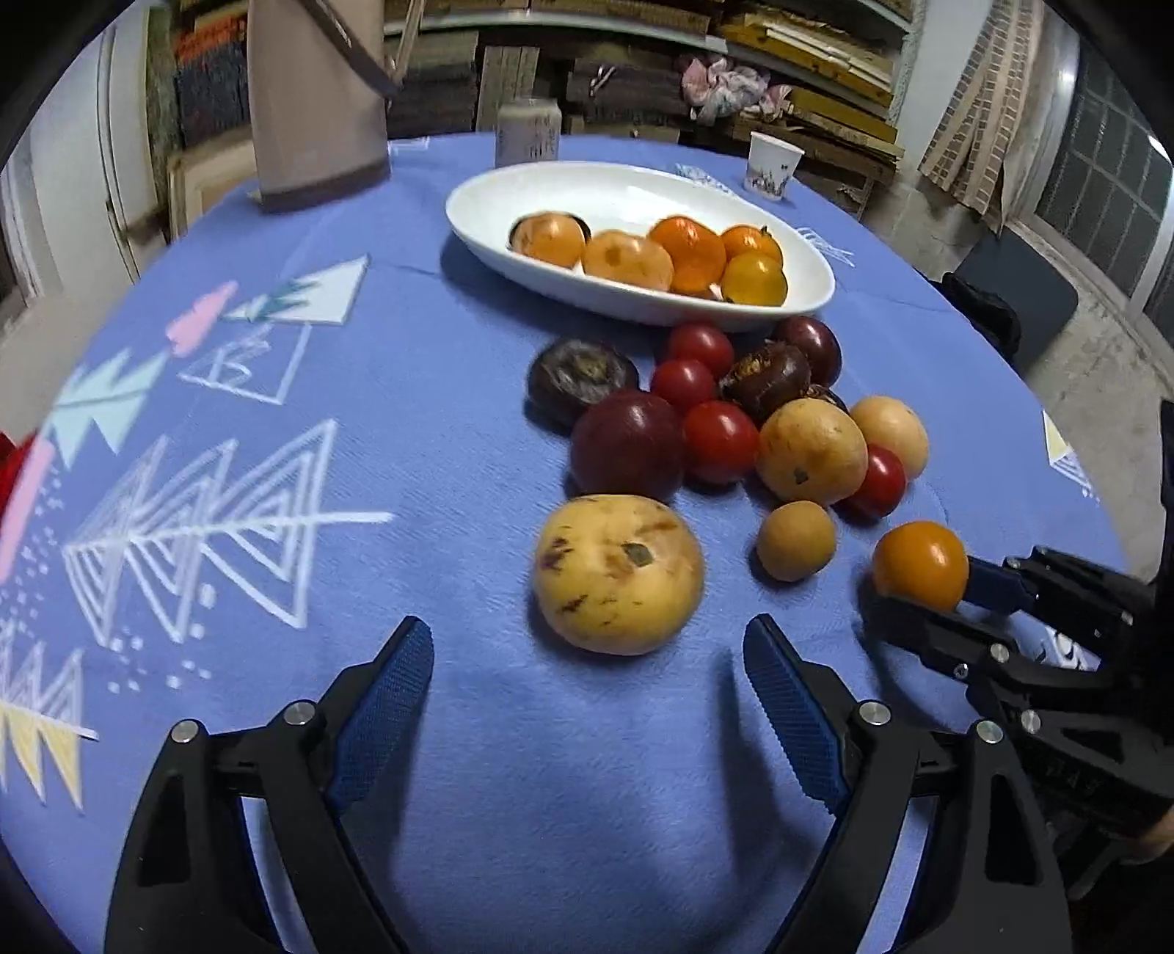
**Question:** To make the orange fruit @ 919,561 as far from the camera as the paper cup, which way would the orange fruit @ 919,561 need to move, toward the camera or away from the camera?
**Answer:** away from the camera

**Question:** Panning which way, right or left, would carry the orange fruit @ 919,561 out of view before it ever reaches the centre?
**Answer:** left

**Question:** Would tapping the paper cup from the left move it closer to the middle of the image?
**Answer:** no

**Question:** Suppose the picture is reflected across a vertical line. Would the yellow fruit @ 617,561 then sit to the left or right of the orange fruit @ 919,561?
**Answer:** right

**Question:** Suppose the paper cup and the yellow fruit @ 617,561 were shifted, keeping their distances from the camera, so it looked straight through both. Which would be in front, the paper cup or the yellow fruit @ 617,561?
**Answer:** the yellow fruit

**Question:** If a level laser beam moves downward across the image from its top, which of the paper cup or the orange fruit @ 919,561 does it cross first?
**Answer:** the paper cup

